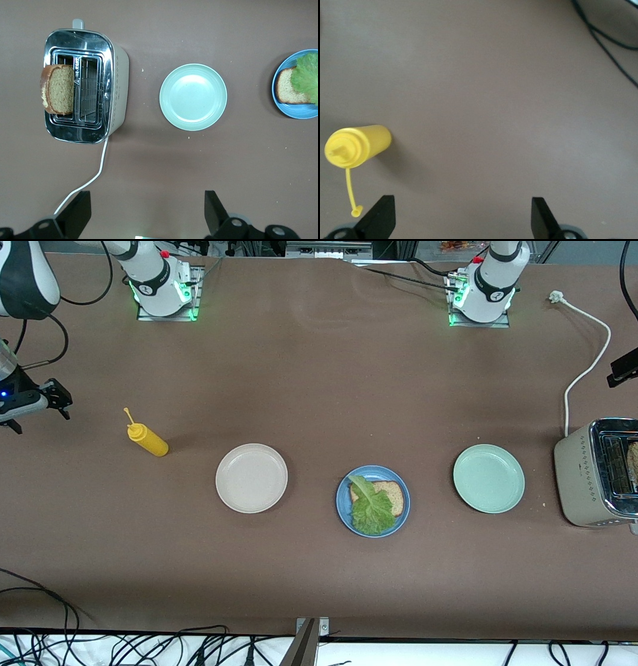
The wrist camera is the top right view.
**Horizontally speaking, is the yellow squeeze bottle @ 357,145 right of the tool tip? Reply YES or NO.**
NO

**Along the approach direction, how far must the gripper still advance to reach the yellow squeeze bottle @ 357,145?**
0.103 m

